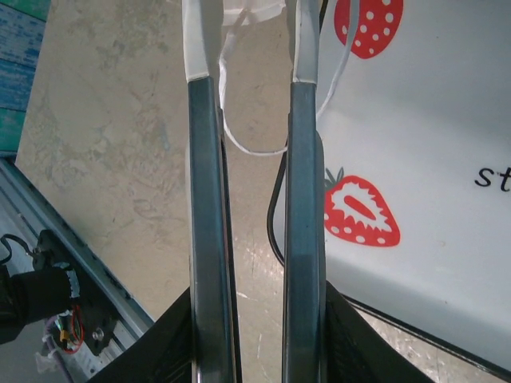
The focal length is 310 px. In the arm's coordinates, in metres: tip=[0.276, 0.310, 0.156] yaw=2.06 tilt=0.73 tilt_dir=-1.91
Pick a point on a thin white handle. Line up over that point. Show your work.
Thin white handle: at (251, 152)
Going straight down, the gripper lands at: (260, 296)
Error right in the picture ~ -0.094 m
Error up in the picture ~ 0.070 m
Picture right, in the arm's axes = (cos(yaw), sin(yaw)) = (cos(2.06), sin(2.06)) = (-0.470, 0.883)
Picture up, in the arm's axes = (-sin(yaw), cos(yaw)) = (-0.883, -0.470)
Move = error right * picture right + error up * picture up = -0.094 * (-0.470, 0.883) + 0.070 * (-0.883, -0.470) = (-0.018, -0.116) m
Target = tip + move = (0.276, 0.310) + (-0.018, -0.116) = (0.258, 0.194) m
Length of the move = sqrt((-0.018)**2 + (-0.116)**2) = 0.117 m
Lined up to begin with (within 0.02 m)? 0.117 >= 0.02, so no
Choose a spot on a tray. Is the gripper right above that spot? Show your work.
Tray: at (447, 104)
Going straight down, the gripper lands at: (260, 296)
Error right in the picture ~ 0.051 m
Error up in the picture ~ 0.086 m
Picture right, in the arm's axes = (cos(yaw), sin(yaw)) = (cos(2.06), sin(2.06)) = (-0.470, 0.883)
Picture up, in the arm's axes = (-sin(yaw), cos(yaw)) = (-0.883, -0.470)
Move = error right * picture right + error up * picture up = 0.051 * (-0.470, 0.883) + 0.086 * (-0.883, -0.470) = (-0.100, 0.005) m
Target = tip + move = (0.276, 0.310) + (-0.100, 0.005) = (0.176, 0.315) m
Length of the move = sqrt((-0.100)**2 + 0.005**2) = 0.100 m
Lined up (within 0.02 m)? 0.100 >= 0.02, so no
